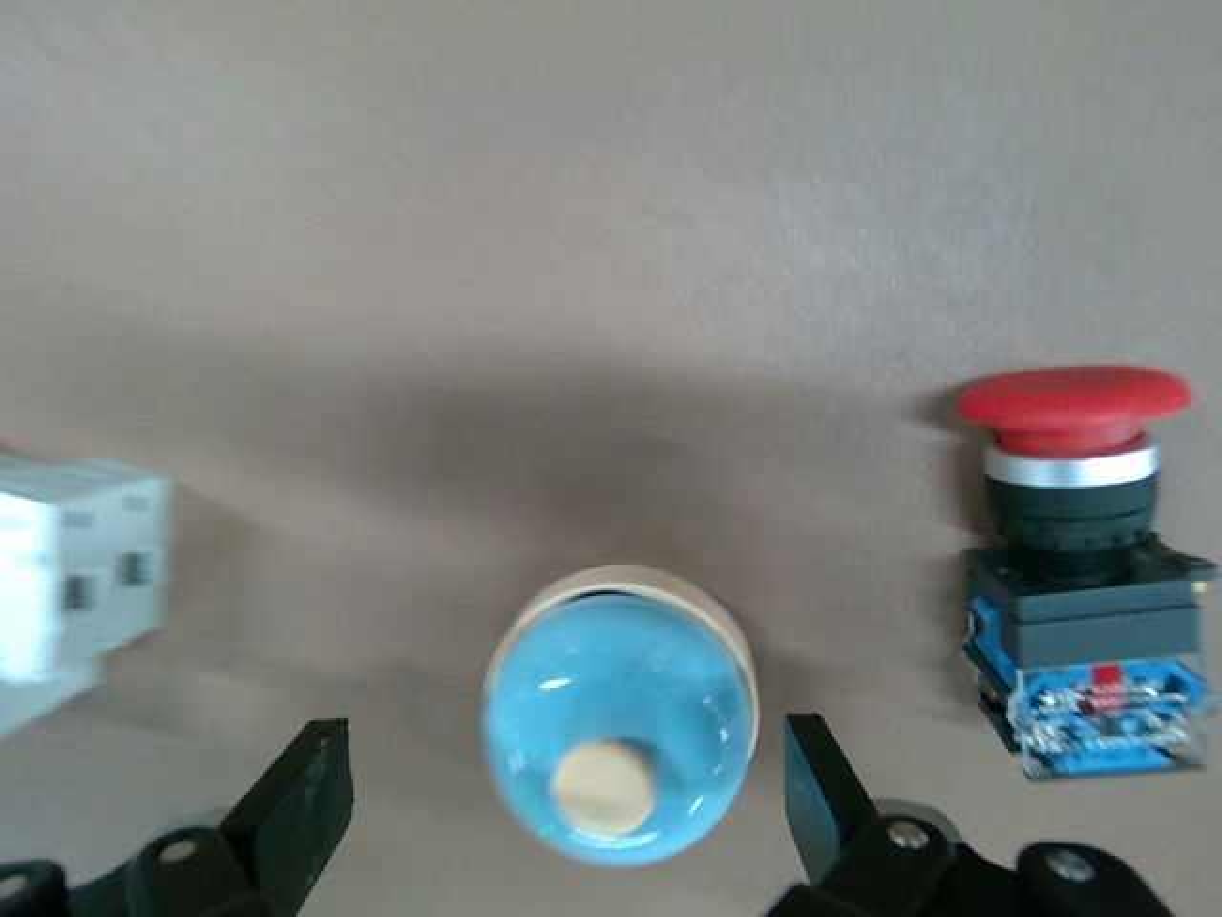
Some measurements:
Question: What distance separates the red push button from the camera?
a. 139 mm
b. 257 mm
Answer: a

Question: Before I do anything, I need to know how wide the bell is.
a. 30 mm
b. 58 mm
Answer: b

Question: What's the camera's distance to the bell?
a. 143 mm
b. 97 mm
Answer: a

